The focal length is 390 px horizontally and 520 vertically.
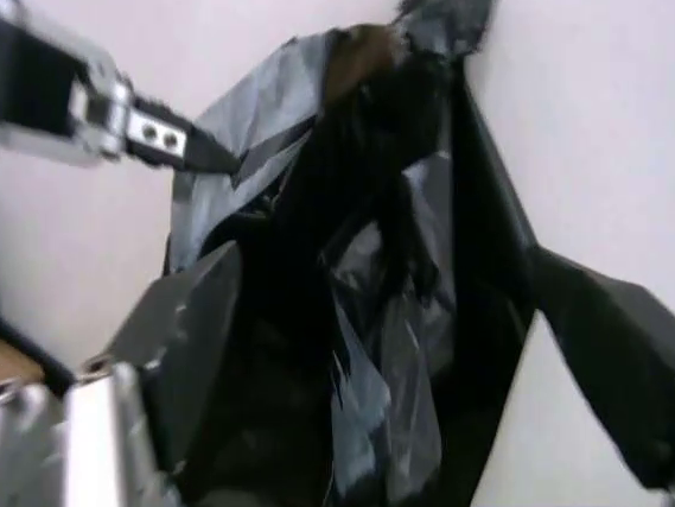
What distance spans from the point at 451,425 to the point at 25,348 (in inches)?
30.42

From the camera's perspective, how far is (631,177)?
333 mm

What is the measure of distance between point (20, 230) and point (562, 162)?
2.722 ft

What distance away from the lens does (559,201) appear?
357mm

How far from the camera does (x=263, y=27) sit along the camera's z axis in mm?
441

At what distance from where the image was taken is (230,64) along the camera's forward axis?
46.5cm

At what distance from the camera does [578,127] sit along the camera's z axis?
13.48 inches

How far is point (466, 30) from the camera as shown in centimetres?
33.1

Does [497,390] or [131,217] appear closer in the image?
[497,390]

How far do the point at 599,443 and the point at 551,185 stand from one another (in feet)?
0.654

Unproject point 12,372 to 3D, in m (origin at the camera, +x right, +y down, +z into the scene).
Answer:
(-0.541, 0.148, 0.638)

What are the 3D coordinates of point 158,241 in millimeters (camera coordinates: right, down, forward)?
(-258, -13, 554)

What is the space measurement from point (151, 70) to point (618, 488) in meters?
0.651

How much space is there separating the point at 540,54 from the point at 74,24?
23.89 inches

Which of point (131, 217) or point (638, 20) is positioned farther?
point (131, 217)

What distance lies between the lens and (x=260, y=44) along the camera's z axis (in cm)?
44.6

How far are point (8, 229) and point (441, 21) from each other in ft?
2.532

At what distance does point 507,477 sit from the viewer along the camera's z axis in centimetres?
41.7

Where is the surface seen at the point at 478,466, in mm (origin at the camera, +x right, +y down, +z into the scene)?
(133, 150, 360)

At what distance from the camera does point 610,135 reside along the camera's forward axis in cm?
33.4

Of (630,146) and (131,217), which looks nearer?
(630,146)
